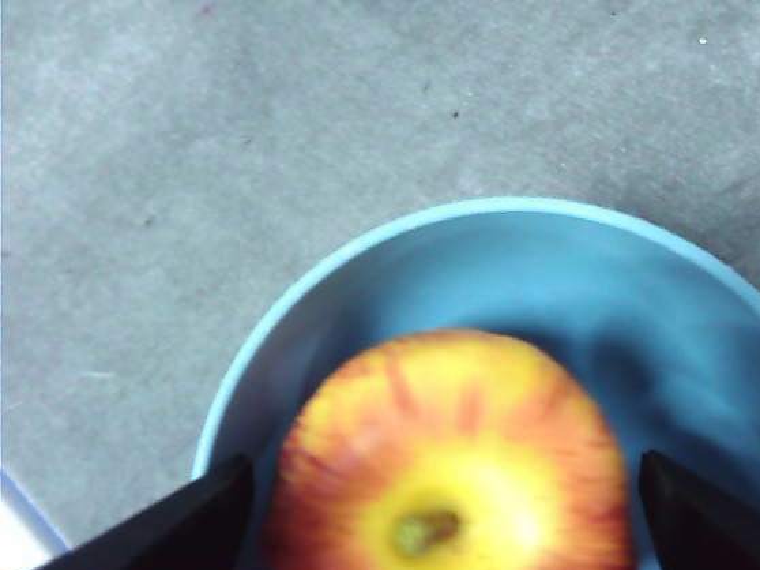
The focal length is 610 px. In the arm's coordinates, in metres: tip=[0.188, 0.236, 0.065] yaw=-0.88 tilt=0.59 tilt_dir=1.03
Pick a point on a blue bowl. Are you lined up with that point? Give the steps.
Blue bowl: pixel (700, 375)
Going straight down, the gripper lands at: (451, 473)
Error right in the image: about 0.051 m
Error up in the image: about 0.021 m
Image right, in the arm's axes = (cos(yaw), sin(yaw)) = (cos(-0.88), sin(-0.88)) = (0.637, -0.771)
Image up, in the arm's axes = (-sin(yaw), cos(yaw)) = (0.771, 0.637)
Move = error right * image right + error up * image up = 0.051 * (0.637, -0.771) + 0.021 * (0.771, 0.637) = (0.049, -0.026) m
Target = tip + move = (0.188, 0.236) + (0.049, -0.026) = (0.237, 0.210) m
Distance to move = sqrt(0.049^2 + (-0.026)^2) = 0.055 m
Lined up (within 0.02 m)? 0.055 >= 0.02, so no
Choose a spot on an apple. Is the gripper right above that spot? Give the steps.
Apple: pixel (450, 517)
Going straight down, the gripper lands at: (451, 473)
Error right in the image: about 0.004 m
Error up in the image: about -0.006 m
Image right, in the arm's axes = (cos(yaw), sin(yaw)) = (cos(-0.88), sin(-0.88)) = (0.637, -0.771)
Image up, in the arm's axes = (-sin(yaw), cos(yaw)) = (0.771, 0.637)
Move = error right * image right + error up * image up = 0.004 * (0.637, -0.771) + (-0.006) * (0.771, 0.637) = (-0.002, -0.007) m
Target = tip + move = (0.188, 0.236) + (-0.002, -0.007) = (0.186, 0.229) m
Distance to move = sqrt((-0.002)^2 + (-0.007)^2) = 0.007 m
Lined up (within 0.02 m)? 0.007 < 0.02, so yes
